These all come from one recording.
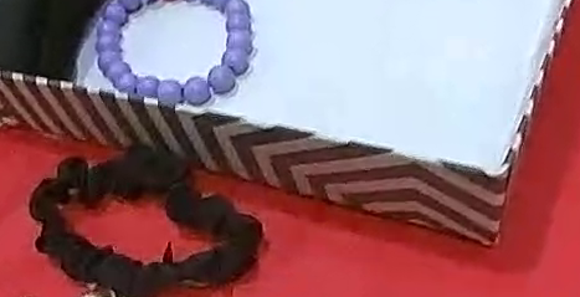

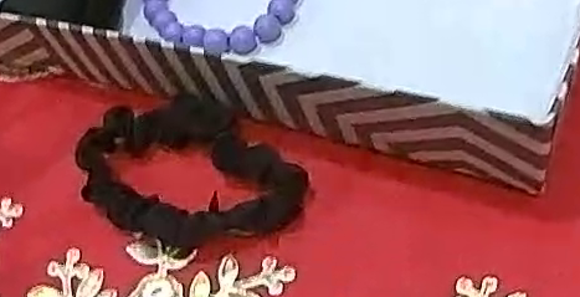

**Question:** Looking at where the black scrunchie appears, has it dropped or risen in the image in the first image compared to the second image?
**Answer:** dropped

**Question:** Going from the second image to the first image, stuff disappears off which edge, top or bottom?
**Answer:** bottom

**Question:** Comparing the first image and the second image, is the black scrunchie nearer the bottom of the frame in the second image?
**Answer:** no

